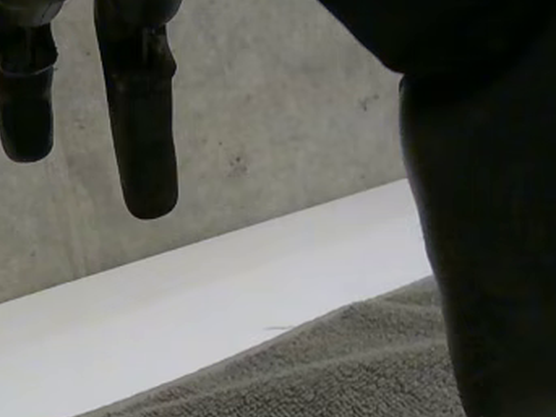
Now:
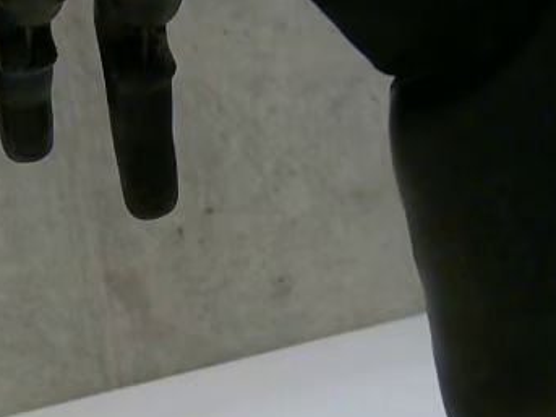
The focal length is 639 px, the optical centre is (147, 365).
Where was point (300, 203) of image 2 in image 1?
[253, 78]
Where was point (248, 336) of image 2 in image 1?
[209, 217]
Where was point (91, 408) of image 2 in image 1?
[64, 295]
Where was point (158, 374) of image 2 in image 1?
[124, 259]
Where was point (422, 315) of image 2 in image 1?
[369, 190]
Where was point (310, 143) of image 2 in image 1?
[261, 14]
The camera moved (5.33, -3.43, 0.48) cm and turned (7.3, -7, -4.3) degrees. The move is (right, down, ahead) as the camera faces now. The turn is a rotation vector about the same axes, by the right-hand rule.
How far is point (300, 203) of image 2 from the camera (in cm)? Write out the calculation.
In image 1: (253, 78)
Lens distortion: small
With the camera's turn undone = (253, 78) rotated by (-7.3, 7, 4.3) degrees = (346, 176)
Disparity in x = 346 − 300 = 46 px
Pixels from centre = 346 − 147 = 199 px
Depth = (focal length × move right − pixels from centre × move ahead) ÷ disparity = (639 × 5.33 − 199 × 0.48) ÷ 46 = (3405.87 − 95.52) ÷ 46 = 3310.35 ÷ 46 = 72.0 cm
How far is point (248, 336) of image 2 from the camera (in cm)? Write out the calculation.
In image 1: (209, 217)
Lens distortion: small
With the camera's turn undone = (209, 217) rotated by (-7.3, 7, 4.3) degrees = (295, 307)
Disparity in x = 295 − 248 = 47 px
Pixels from centre = 295 − 147 = 148 px
Depth = (focal length × move right − pixels from centre × move ahead) ÷ disparity = (639 × 5.33 − 148 × 0.48) ÷ 47 = (3405.87 − 71.04) ÷ 47 = 3334.83 ÷ 47 = 71.0 cm
